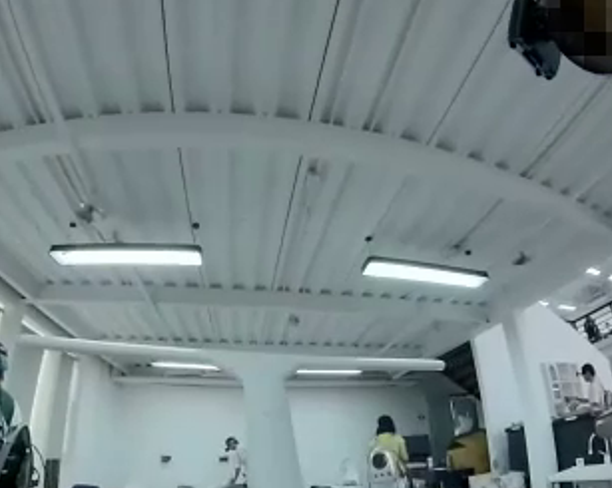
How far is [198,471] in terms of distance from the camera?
4.44m

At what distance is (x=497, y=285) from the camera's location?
148.72 inches

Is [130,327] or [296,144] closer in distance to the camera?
[296,144]

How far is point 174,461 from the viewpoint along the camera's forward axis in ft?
14.59

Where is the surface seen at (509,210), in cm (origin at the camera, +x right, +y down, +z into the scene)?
(185.1, -40.3, 259.9)

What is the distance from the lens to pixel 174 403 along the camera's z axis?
16.899ft

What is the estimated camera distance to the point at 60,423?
345.6 centimetres

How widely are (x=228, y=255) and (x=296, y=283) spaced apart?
0.92 meters

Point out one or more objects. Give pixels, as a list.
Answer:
- handle (264,447)
- blade (230,355)

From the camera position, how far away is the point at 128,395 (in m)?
5.01

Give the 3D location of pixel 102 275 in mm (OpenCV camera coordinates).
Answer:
(-2315, 244, 3061)

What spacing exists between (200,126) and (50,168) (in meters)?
1.26

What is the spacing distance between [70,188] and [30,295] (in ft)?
6.20

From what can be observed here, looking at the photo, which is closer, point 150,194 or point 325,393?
point 150,194

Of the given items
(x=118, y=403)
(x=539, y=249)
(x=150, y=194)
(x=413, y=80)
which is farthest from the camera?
(x=118, y=403)

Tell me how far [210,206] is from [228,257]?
737 mm

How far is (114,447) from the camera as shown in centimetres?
432.5

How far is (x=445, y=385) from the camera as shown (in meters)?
5.55
